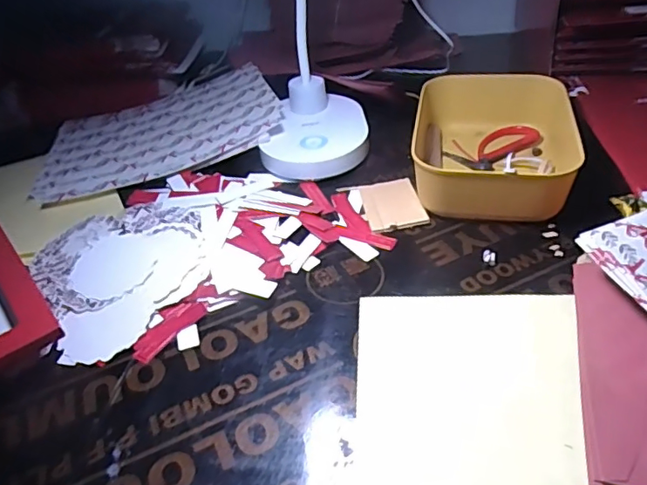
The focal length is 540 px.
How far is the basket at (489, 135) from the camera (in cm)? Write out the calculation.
Edges: (410, 149), (584, 149)
Actual size ≈ 16.6 cm
Size in the image = 584 - 410 = 174 px
Distance = focal length · actual size / size in the image = 540 · 16.6 / 174 = 51.5 cm
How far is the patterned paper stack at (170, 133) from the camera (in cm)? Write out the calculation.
Edges: (32, 187), (282, 107)
Actual size ≈ 31.3 cm
Size in the image = √((282 - 32)² + (187 - 107)²) = 262 px
Distance = focal length · actual size / size in the image = 540 · 31.3 / 262 = 64.5 cm
